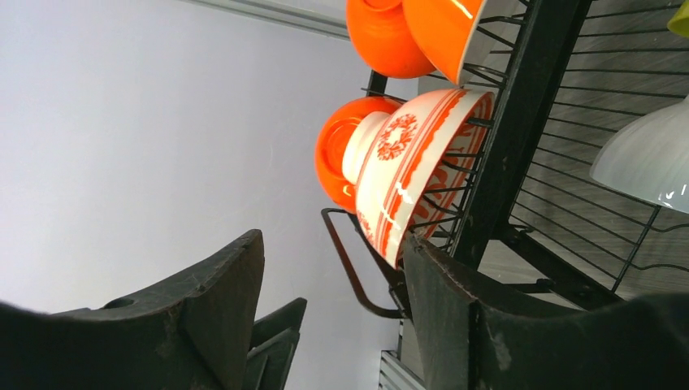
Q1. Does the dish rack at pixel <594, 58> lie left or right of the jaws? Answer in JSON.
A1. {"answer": "right"}

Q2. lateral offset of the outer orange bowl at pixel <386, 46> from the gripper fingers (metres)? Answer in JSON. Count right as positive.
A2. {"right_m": 0.04}

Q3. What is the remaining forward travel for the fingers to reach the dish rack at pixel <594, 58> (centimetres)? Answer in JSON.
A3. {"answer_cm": 28}

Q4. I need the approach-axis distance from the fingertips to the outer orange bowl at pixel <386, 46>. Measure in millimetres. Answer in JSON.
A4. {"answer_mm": 173}

